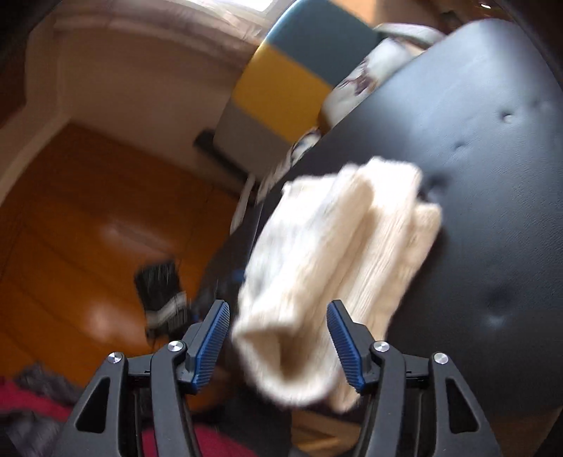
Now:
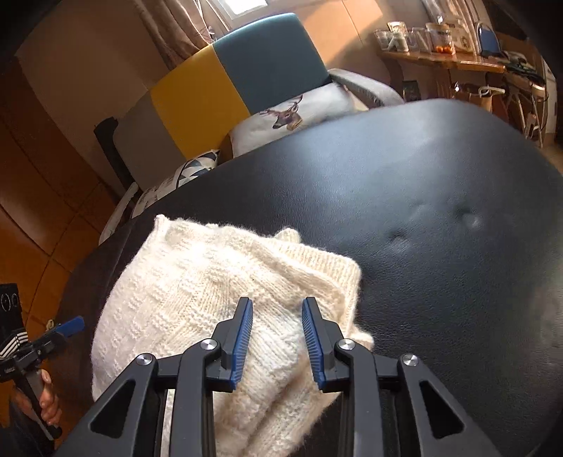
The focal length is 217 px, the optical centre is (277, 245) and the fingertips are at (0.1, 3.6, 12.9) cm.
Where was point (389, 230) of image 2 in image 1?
[451, 140]
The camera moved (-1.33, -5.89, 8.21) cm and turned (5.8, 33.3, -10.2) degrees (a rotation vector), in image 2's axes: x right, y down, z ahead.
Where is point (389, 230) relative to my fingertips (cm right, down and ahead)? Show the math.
Same point in image 1: (451, 140)
Lens distortion: too large to triangulate
Depth by eye ≈ 18.5 cm
Right of the camera ≈ 10.6 cm
Down from the camera ≈ -1.4 cm
From the fingertips = (right, down, depth) − fingertips = (10.6, -1.4, 18.5) − (0.1, 3.6, 12.9) = (10.5, -5.0, 5.6) cm
If I closed now, would that point be between the fingertips? no
